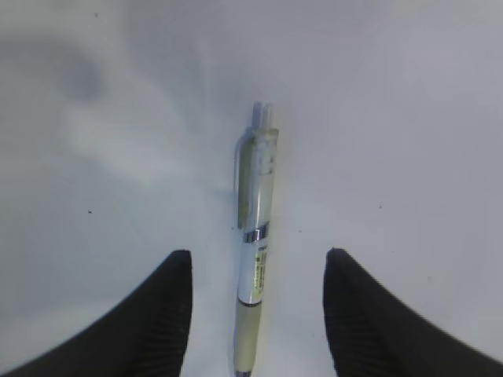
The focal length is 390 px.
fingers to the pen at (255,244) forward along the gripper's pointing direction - 5 cm
